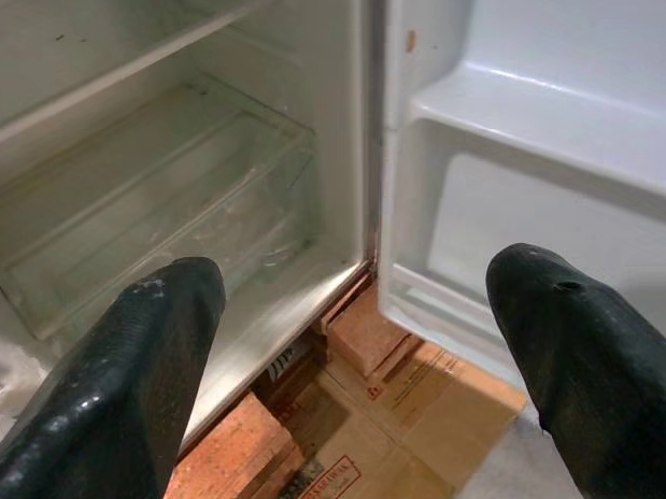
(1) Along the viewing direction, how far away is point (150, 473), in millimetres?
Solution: Approx. 67 millimetres.
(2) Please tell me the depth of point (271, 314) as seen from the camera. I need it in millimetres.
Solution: Approx. 558 millimetres.
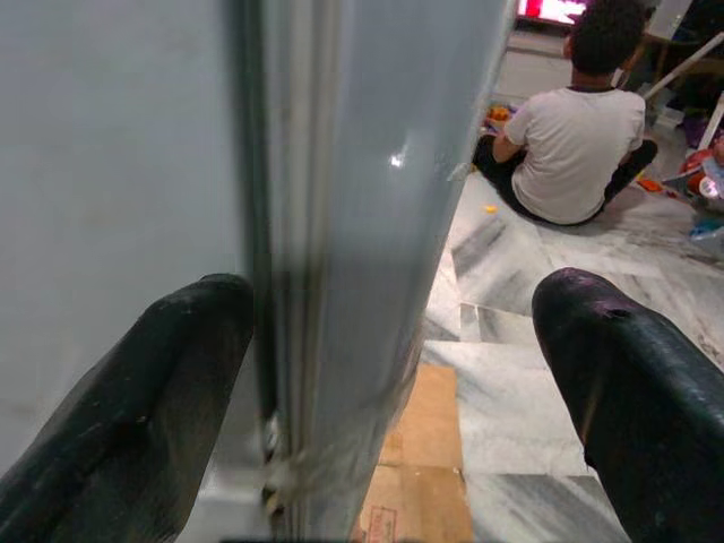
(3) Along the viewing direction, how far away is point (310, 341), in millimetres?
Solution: Approx. 110 millimetres.
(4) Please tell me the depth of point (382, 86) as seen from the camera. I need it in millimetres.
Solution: Approx. 73 millimetres.
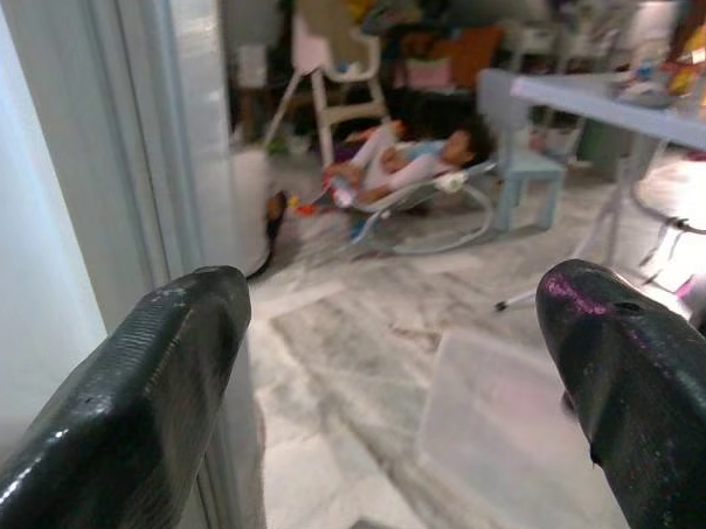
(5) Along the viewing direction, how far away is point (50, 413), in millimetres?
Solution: Approx. 59 millimetres.
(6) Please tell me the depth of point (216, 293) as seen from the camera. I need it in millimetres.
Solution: Approx. 83 millimetres.
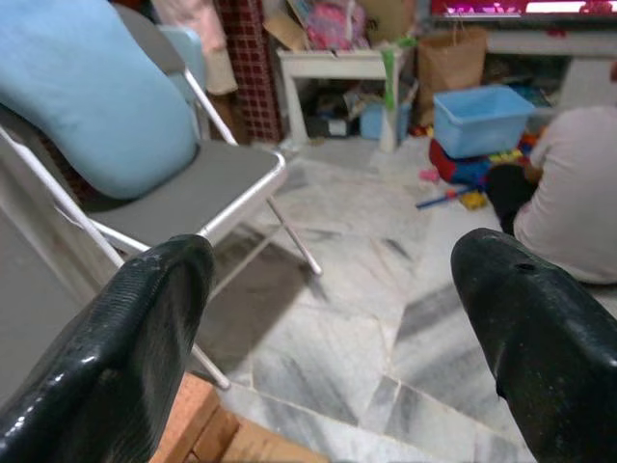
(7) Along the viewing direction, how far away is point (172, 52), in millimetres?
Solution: Approx. 914 millimetres.
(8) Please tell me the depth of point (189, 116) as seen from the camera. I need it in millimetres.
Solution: Approx. 905 millimetres.
